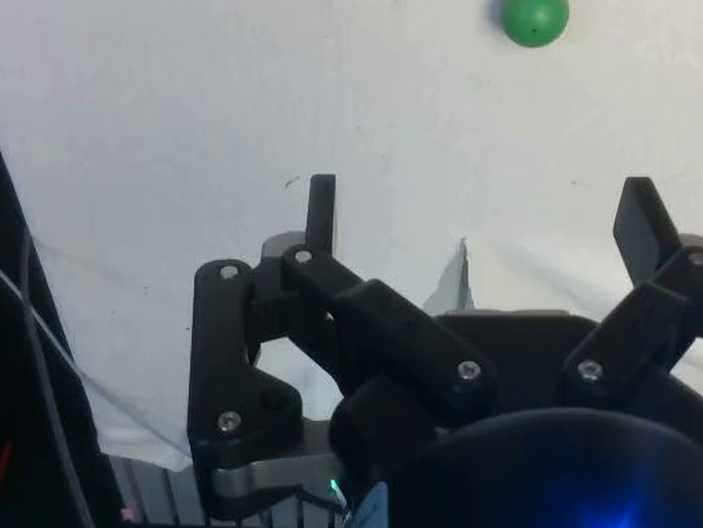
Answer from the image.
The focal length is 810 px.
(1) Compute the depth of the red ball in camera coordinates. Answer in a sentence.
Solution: There isn't a red ball in this view.
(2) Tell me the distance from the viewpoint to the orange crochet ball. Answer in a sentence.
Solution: This image doesn't seem to have an orange crochet ball in it.
